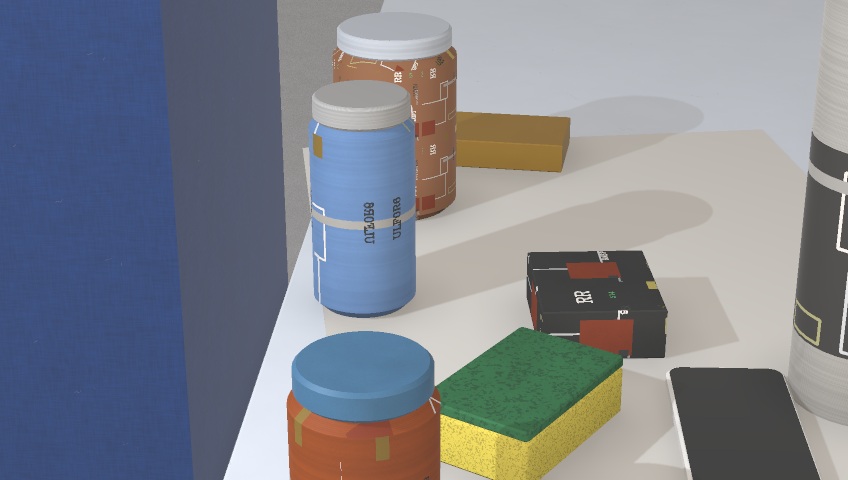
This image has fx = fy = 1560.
The camera depth at the sponge at (526,405) is 31.8 inches.
The camera depth at the jar at (363,197) is 37.3 inches.
The camera depth at the box at (512,141) is 48.3 inches.
